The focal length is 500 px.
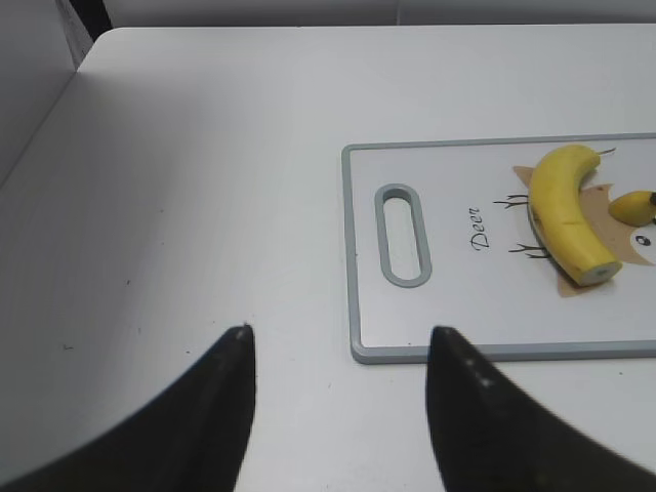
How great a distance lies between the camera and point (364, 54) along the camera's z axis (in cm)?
60.6

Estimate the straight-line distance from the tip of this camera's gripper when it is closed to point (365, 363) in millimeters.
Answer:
243

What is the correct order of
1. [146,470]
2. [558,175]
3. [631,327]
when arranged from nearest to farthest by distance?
1. [146,470]
2. [631,327]
3. [558,175]

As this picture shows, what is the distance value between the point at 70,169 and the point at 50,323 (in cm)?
16.7

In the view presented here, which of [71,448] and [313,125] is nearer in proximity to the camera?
[71,448]

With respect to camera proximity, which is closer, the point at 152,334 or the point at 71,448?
the point at 71,448

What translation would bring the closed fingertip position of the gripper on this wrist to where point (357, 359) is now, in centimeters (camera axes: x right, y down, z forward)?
(1.6, 5.9, 23.6)

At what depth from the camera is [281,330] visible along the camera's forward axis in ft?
1.219

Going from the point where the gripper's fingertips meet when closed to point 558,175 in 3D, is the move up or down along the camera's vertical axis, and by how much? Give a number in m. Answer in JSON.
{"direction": "up", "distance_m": 0.078}

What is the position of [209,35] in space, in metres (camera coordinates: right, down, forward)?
(-0.152, -0.243, 0.631)

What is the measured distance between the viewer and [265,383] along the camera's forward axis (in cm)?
34.5

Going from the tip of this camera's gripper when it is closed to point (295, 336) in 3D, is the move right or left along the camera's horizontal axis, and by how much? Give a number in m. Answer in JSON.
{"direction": "left", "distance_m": 0.028}

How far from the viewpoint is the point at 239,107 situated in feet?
1.775

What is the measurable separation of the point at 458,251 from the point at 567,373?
0.116 meters

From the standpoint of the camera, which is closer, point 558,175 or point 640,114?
point 558,175

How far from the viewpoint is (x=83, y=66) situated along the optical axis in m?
0.586

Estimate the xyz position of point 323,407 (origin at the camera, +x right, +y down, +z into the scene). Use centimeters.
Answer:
(-0.5, 11.8, 33.5)

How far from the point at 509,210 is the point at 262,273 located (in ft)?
0.710

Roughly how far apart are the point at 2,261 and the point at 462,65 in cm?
50.6

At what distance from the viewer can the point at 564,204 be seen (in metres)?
0.398

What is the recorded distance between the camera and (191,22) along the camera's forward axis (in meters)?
0.663

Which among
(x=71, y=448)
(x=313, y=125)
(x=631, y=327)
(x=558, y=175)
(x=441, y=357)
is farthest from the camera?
(x=313, y=125)

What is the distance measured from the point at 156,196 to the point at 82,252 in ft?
0.258

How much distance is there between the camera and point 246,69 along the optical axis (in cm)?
58.6

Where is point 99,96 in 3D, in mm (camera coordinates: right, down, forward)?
(-251, -144, 549)

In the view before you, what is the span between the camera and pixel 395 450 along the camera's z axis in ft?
1.043

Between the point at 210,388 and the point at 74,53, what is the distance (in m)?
0.610
